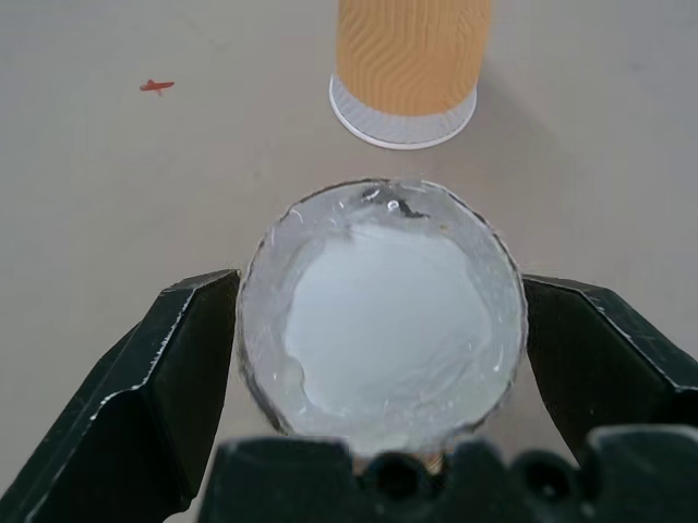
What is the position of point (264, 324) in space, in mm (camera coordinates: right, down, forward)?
(-16, 13, 86)

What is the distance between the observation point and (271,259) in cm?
9.1

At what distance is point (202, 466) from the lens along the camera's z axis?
7.1 cm

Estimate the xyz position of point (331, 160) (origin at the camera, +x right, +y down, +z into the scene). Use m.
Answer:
(-0.006, -0.042, 0.183)

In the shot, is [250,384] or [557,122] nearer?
[250,384]

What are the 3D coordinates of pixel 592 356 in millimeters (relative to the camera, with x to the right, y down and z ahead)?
(41, 16, 70)

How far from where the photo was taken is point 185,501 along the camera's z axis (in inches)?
2.65

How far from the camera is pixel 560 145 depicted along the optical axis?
0.596 ft

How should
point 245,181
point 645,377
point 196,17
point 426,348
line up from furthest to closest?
point 196,17 > point 245,181 > point 426,348 > point 645,377

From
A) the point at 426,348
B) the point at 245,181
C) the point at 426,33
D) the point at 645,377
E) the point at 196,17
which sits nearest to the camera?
the point at 645,377

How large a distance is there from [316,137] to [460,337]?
0.13 metres

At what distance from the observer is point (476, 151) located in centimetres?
18.2

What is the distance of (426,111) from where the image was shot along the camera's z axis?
0.18 metres

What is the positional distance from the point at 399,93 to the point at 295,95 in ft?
0.17

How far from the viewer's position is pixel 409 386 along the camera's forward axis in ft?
0.25

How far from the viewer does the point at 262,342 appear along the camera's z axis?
83mm

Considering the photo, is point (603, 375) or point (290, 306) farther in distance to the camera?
point (290, 306)

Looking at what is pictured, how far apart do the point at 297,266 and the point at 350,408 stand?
3.2 centimetres

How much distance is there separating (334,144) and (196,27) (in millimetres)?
108

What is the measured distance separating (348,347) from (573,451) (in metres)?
0.04

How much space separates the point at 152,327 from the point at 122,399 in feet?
0.04

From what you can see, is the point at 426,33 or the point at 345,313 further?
the point at 426,33

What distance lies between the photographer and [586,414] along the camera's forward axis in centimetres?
7.3
